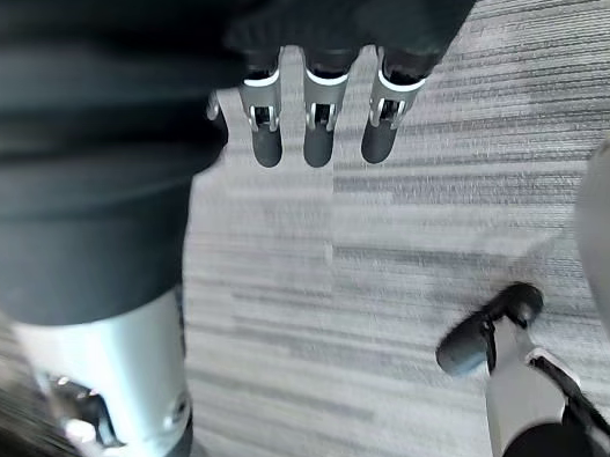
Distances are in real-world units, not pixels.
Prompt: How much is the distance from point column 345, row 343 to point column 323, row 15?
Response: Approximately 68.0 cm.

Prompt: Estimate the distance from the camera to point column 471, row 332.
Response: Roughly 57.1 cm.

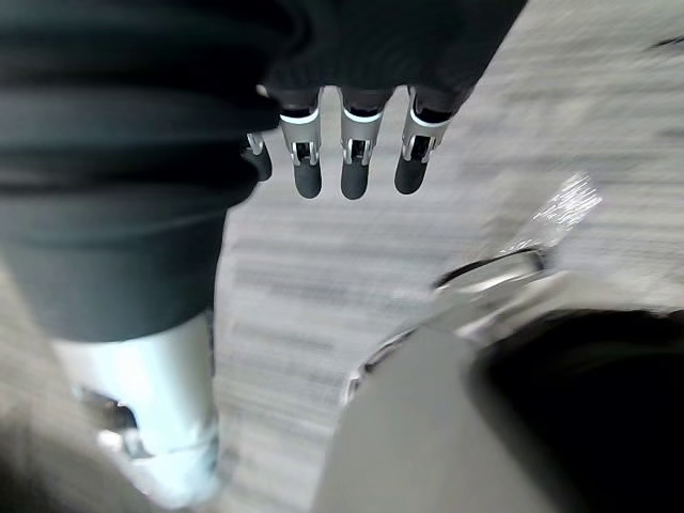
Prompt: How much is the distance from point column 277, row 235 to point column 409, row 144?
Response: Approximately 62.0 cm.

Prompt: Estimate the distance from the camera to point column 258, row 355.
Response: Roughly 74.9 cm.

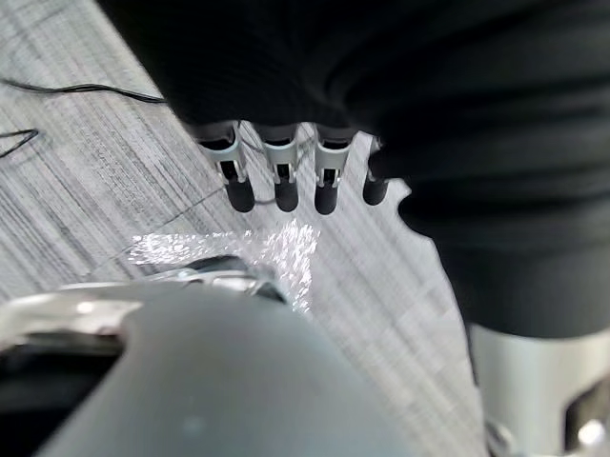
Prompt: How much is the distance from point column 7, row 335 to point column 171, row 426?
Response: Approximately 6.7 cm.

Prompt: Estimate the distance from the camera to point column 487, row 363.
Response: Roughly 6.8 cm.

